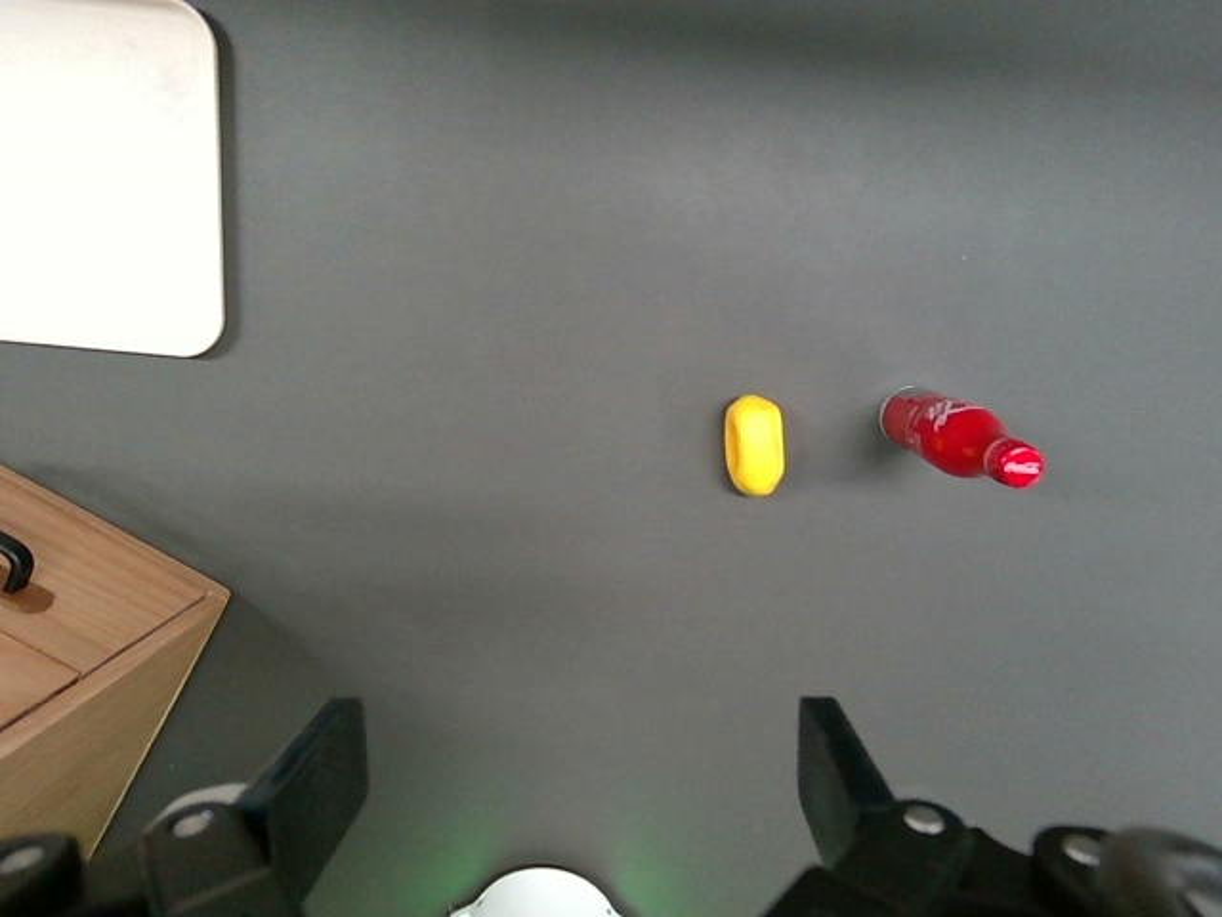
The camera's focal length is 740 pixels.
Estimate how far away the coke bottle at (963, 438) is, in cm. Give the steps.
True size ≈ 5.1 cm
Edge pixels: (952, 474), (975, 405)
Size in the image = √((975 - 952)² + (474 - 405)²) = 73 px
Depth = focal length × true size / size in the image = 740 × 5.1 / 73 = 51.7 cm
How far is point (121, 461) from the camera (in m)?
0.62
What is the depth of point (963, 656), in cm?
66.1
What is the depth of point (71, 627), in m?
0.51
